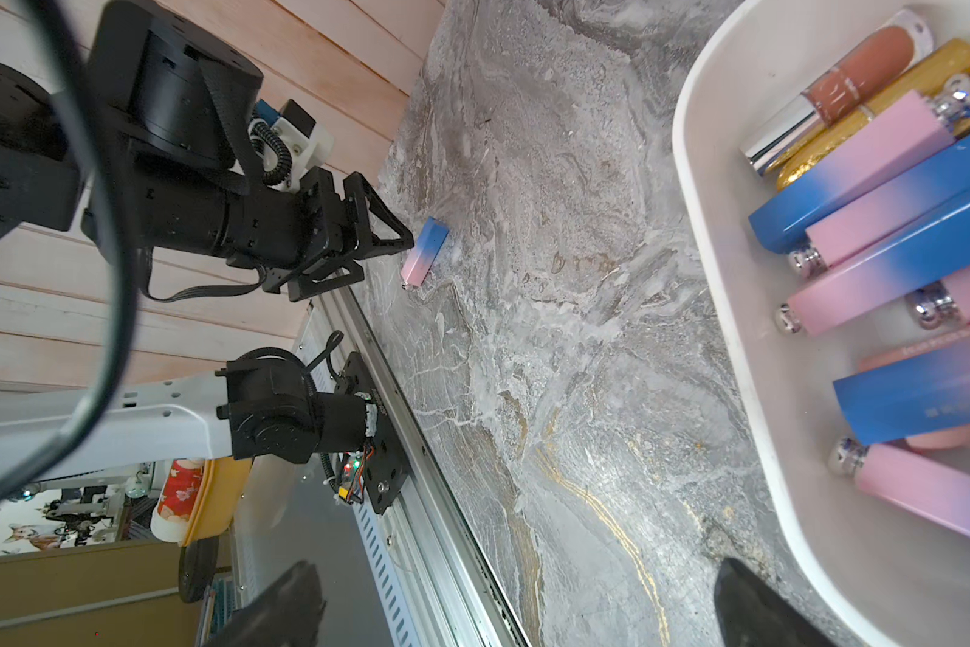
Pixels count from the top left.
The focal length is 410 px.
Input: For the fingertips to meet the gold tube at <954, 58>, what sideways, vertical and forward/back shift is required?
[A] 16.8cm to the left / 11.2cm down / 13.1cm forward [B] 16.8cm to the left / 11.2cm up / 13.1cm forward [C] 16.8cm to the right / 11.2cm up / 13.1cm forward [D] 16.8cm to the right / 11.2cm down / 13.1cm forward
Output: C
